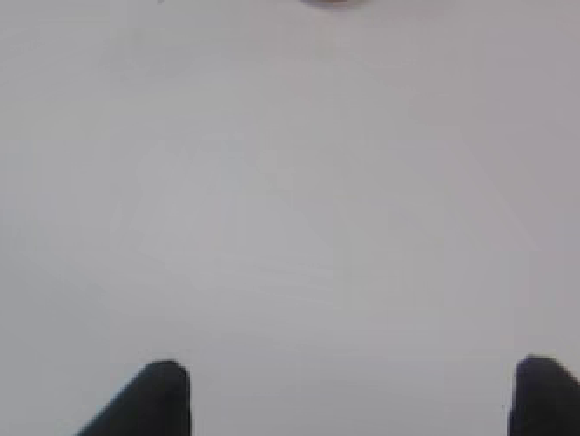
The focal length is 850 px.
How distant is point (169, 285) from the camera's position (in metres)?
0.37

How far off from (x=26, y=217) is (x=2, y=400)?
0.254ft

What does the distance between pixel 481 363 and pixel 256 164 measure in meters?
0.13

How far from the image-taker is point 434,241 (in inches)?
14.31

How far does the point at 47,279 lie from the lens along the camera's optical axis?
0.38m

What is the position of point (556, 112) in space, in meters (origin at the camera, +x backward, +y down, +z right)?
(-0.367, -0.046, 0.116)

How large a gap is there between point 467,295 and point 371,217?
0.05 meters

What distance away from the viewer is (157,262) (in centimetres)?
37.2

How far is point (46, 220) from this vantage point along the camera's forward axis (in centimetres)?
37.9

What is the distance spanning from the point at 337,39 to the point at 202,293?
12.7 cm

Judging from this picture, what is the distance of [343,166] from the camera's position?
37.1 cm

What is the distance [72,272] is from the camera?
37.5 centimetres

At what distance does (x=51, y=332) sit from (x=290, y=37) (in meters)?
0.16

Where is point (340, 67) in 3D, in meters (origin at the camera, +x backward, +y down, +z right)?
(-0.378, -0.067, 0.022)

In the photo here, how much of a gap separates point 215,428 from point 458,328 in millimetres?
110

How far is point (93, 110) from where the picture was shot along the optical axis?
1.262 feet

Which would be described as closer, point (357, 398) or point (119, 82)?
point (357, 398)

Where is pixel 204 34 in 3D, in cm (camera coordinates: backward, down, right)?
(-38.5, -8.3, -3.8)

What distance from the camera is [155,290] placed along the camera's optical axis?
1.217 feet
